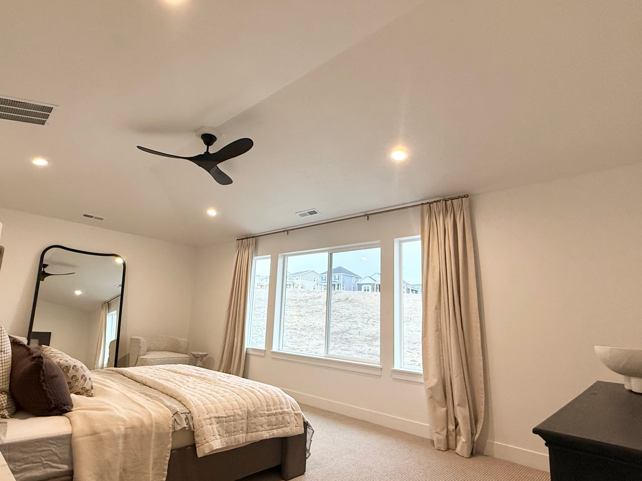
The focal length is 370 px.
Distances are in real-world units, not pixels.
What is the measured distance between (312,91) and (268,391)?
2.31 m

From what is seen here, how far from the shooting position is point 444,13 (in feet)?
7.20

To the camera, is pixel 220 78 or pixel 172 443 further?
pixel 220 78

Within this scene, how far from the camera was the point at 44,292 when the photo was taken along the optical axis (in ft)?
15.8

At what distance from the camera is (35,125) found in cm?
305

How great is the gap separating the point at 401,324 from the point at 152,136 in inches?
130

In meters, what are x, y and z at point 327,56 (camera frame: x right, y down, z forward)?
(0.03, -1.21, 2.49)

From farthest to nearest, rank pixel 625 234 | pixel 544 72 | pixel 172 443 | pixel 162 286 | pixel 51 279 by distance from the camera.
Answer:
pixel 162 286 > pixel 51 279 > pixel 625 234 > pixel 544 72 > pixel 172 443

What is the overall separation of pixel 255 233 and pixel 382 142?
3033 millimetres

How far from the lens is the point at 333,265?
511 cm

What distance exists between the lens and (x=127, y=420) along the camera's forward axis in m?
1.89

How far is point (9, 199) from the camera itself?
14.5 feet

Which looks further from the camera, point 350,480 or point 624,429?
point 350,480

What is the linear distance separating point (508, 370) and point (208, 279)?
487 centimetres

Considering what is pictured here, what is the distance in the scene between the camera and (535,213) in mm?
3487

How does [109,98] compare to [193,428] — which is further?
[109,98]

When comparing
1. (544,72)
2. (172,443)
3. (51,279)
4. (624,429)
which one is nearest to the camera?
(624,429)

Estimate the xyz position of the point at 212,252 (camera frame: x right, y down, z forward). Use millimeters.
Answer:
(-2024, 242, 6576)

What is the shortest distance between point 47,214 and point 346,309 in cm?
447

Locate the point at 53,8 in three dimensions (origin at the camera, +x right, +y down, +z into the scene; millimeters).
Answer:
(-1482, -1273, 1932)

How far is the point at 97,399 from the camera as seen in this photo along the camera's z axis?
2142 mm

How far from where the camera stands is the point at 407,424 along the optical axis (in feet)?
12.7

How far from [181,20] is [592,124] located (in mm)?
2813
